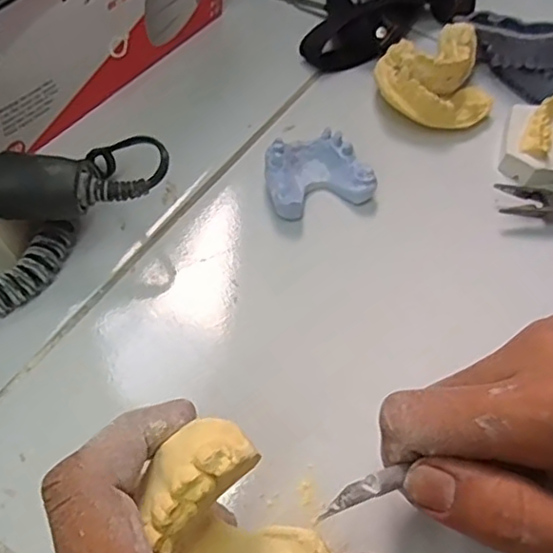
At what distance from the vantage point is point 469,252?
1.122 ft

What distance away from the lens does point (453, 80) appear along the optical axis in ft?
1.228

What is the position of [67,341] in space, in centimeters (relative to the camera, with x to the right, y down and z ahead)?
(-9.5, 2.9, 27.4)

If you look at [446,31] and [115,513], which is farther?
[446,31]

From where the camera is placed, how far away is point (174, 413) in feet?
0.636

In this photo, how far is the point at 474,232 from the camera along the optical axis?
13.46 inches

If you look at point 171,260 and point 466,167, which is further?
point 466,167

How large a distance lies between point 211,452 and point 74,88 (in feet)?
0.786

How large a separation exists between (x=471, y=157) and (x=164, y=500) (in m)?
0.279

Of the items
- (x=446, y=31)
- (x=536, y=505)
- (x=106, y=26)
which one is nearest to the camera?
(x=536, y=505)

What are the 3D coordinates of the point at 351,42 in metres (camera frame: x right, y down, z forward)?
(0.047, -0.147, 0.398)

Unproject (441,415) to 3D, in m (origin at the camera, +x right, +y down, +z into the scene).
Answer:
(0.054, 0.046, 0.201)

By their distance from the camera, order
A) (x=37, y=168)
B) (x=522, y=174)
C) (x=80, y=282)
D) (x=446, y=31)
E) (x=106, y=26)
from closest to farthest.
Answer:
(x=37, y=168), (x=80, y=282), (x=106, y=26), (x=522, y=174), (x=446, y=31)

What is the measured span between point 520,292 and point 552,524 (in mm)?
170

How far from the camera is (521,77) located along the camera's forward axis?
1.322 feet

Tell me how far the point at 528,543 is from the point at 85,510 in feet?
0.433

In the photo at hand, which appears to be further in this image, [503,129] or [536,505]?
[503,129]

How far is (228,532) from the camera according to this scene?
201 millimetres

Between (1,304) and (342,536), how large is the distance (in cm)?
17.6

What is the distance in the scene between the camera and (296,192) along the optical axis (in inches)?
12.66

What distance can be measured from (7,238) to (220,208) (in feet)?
0.340

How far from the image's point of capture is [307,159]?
0.345m

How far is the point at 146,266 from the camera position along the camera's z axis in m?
0.302
